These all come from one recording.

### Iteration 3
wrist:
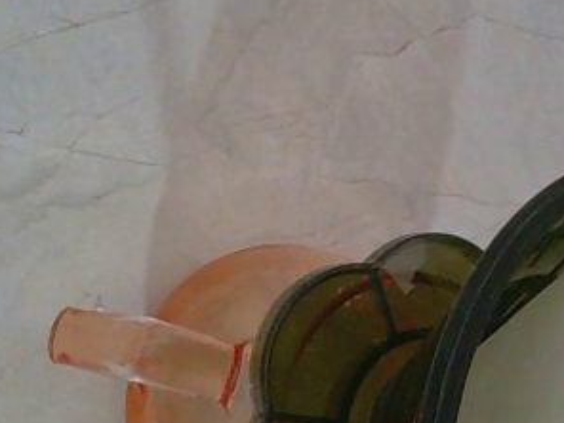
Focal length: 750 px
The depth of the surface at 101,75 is 251 mm.
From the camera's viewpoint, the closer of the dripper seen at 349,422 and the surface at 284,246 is the dripper seen at 349,422.

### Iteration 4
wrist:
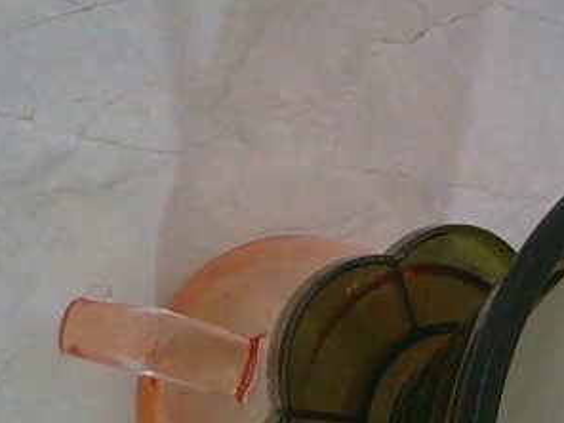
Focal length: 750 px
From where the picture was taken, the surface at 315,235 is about 265 mm away.
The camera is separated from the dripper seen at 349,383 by 159 mm.
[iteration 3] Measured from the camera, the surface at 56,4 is 249 mm away.

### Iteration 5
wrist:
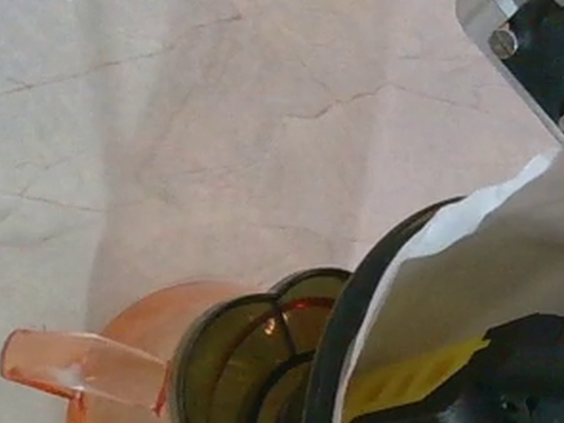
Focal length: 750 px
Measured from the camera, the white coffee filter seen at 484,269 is 164 mm away.
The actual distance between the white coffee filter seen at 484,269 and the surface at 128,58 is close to 188 mm.

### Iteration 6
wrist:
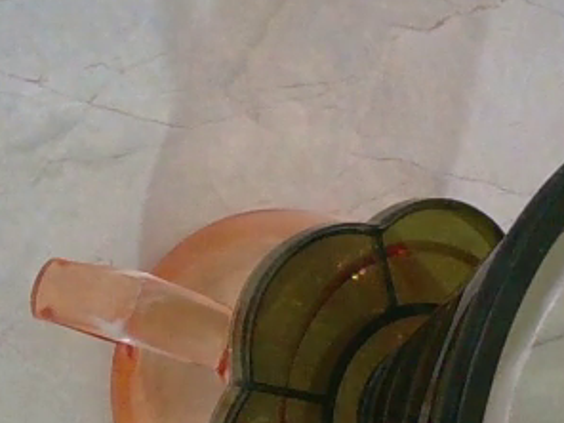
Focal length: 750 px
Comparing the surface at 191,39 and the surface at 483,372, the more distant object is the surface at 191,39.
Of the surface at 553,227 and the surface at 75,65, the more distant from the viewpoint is the surface at 75,65.
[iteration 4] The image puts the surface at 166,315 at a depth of 165 mm.
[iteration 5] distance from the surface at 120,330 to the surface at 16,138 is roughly 75 mm
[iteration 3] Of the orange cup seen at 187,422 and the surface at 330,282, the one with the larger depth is the orange cup seen at 187,422.
